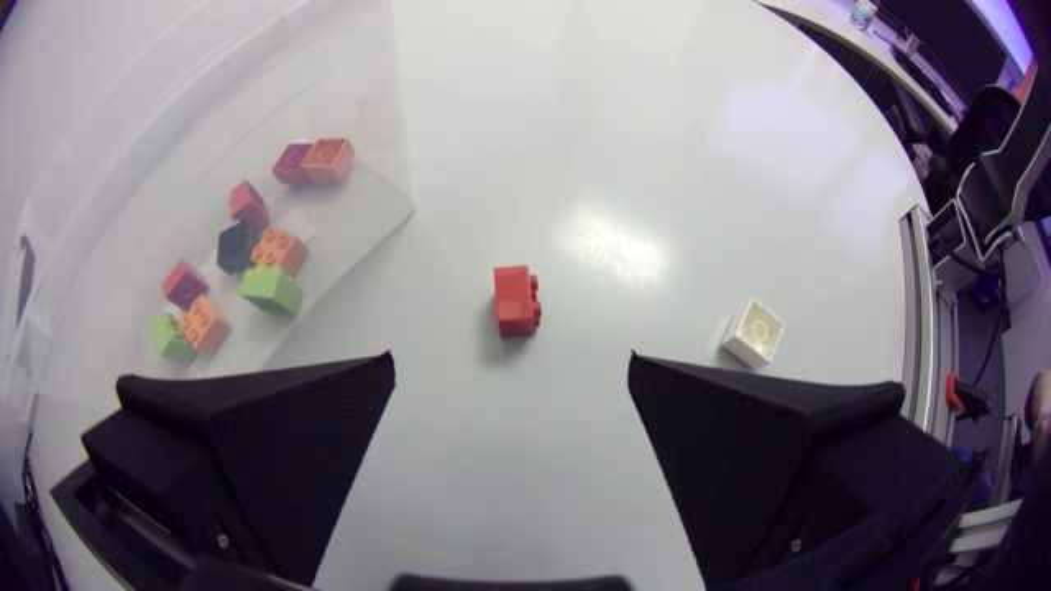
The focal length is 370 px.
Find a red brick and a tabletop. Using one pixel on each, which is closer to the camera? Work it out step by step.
Red brick: at (516, 302), depth ≈ 19.5 cm
Tabletop: at (659, 133), depth ≈ 29.7 cm
Depths: 19.5 < 29.7
Answer: red brick
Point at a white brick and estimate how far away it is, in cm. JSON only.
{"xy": [752, 334], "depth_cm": 19.3}
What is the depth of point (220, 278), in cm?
14.0
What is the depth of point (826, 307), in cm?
21.8
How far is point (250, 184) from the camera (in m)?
0.126
